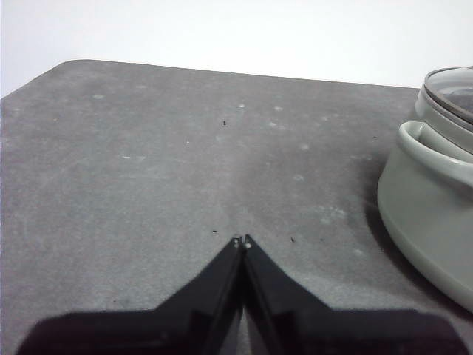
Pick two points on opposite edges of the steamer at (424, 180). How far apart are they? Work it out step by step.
Actual span: about 16.3 cm
Edges: (424, 78), (424, 276)
Span in the image = 276 - 78 = 198 px
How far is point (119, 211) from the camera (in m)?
0.32
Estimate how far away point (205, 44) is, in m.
0.72
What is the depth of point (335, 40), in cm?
72.3
